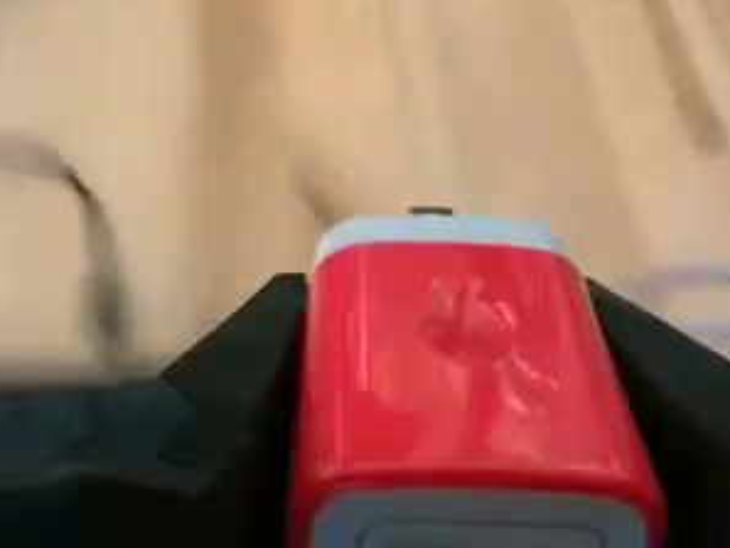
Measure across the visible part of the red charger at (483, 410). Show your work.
Physical size ≈ 2.9 cm
Opposite edges: (298, 410), (630, 410)
Apparent size = 630 − 298 = 332 px
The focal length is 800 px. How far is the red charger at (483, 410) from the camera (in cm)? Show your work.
Depth = focal length × physical size / apparent size = 800 × 2.9 / 332 = 7.0 cm
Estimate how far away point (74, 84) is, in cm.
39.8
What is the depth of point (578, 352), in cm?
7.3
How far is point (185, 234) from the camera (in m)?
0.34
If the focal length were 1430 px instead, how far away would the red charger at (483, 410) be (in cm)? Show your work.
Depth = focal length × physical size / apparent size = 1430 × 2.9 / 332 = 12.5 cm
